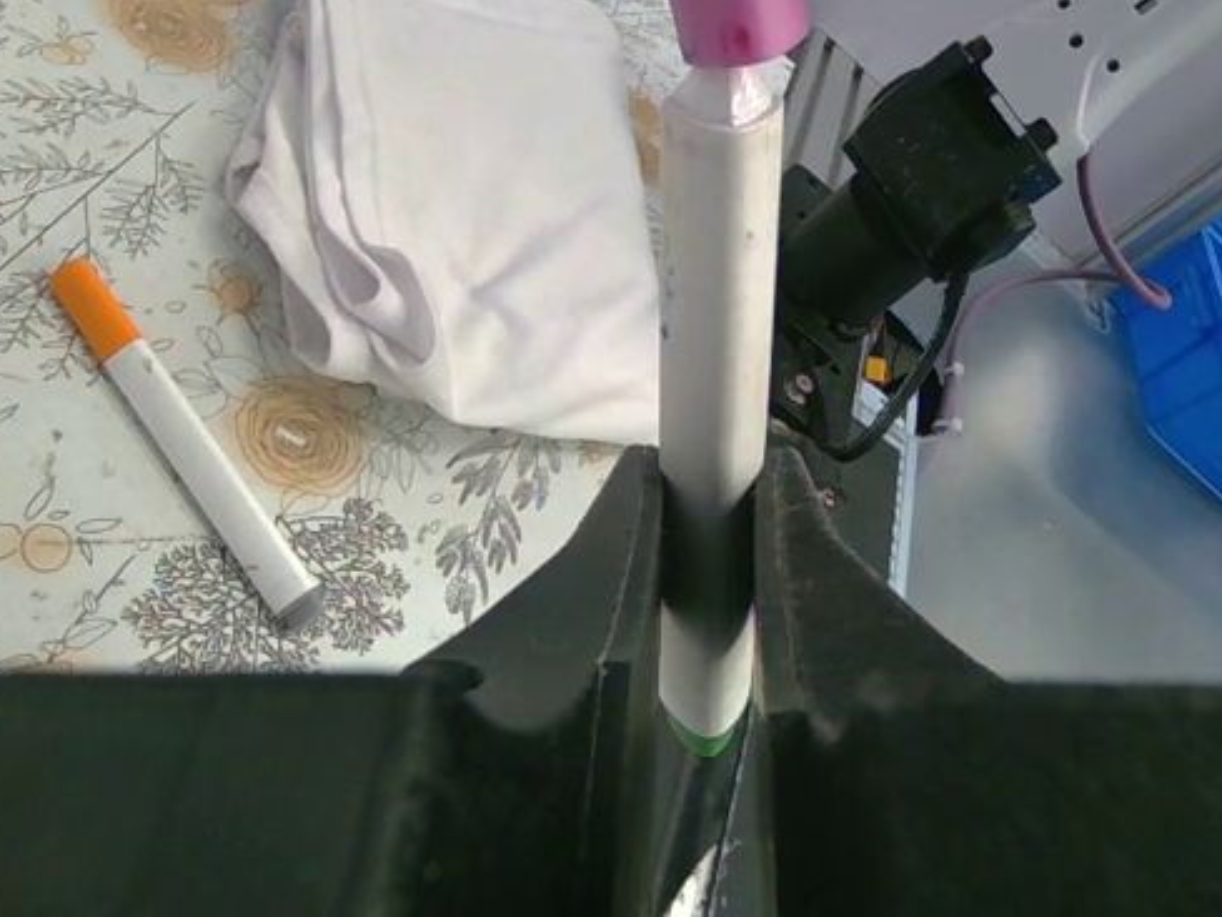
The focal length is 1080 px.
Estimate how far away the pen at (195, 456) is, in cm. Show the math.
Actual span ≈ 12.3 cm
Edges: (60, 266), (312, 619)
Span in pixels = √((312 - 60)² + (619 - 266)²) = 434 px
Distance = focal length · actual span / span in pixels = 1080 · 12.3 / 434 = 30.6 cm
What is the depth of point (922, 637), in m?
0.082
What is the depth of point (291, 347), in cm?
34.2
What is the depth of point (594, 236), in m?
0.436
